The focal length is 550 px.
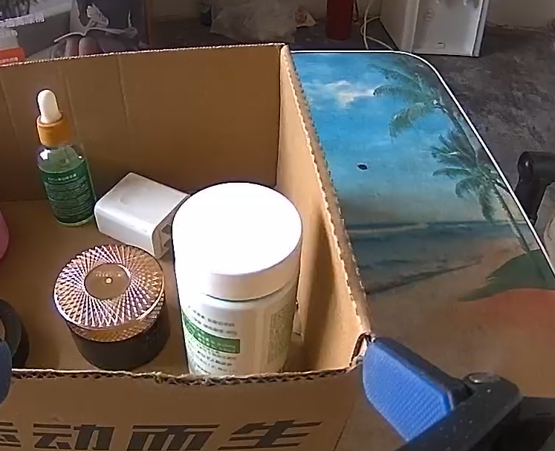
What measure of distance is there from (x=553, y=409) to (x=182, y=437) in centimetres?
16.5

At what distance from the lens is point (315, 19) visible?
1709 mm

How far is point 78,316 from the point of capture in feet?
0.89

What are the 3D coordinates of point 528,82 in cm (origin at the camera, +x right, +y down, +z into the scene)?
(78.5, -42.6, 155.3)

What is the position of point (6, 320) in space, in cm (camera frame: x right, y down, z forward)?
(-15.9, 5.8, 29.9)

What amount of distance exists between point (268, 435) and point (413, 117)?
0.36 meters

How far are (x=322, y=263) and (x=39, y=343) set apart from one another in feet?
0.59

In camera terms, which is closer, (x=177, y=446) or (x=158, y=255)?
(x=177, y=446)

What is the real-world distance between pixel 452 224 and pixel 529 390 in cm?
14.2

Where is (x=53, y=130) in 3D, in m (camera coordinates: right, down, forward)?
(-0.140, -0.060, 0.329)

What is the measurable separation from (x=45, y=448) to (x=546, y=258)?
0.35 m

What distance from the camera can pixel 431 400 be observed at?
0.331ft

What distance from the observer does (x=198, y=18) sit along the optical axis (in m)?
1.70

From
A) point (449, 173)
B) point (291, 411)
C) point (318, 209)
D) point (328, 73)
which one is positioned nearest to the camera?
point (291, 411)

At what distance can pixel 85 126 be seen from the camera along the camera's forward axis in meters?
0.36

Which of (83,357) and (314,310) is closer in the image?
(314,310)

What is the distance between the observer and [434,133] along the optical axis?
1.590 ft

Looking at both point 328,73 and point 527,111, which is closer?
point 328,73

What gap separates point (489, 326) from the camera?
33.3cm

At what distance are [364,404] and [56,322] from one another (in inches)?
7.38

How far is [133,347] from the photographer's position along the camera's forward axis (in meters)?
0.28

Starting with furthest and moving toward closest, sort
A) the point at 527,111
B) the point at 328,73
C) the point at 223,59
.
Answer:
the point at 527,111, the point at 328,73, the point at 223,59

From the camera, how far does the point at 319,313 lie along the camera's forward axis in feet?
0.81
